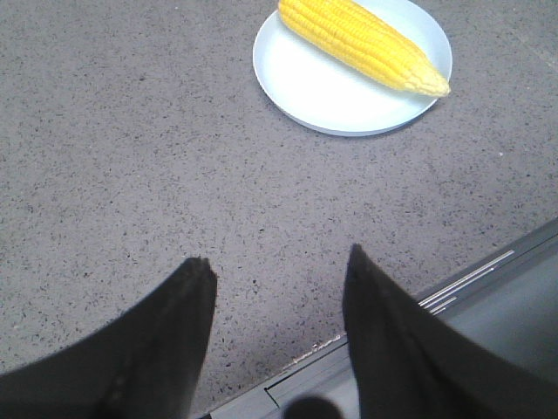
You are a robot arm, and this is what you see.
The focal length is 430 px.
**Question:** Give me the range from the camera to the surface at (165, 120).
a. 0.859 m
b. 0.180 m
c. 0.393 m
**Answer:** c. 0.393 m

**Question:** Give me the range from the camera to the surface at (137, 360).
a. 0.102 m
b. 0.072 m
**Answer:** b. 0.072 m

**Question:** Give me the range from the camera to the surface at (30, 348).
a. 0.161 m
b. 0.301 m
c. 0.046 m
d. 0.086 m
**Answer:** b. 0.301 m

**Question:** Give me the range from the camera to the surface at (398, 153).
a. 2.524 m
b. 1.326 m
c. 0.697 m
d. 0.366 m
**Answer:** d. 0.366 m

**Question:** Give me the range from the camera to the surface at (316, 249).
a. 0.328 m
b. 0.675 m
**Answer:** a. 0.328 m

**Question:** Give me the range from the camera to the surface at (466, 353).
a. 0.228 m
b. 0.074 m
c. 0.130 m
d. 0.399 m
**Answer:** b. 0.074 m

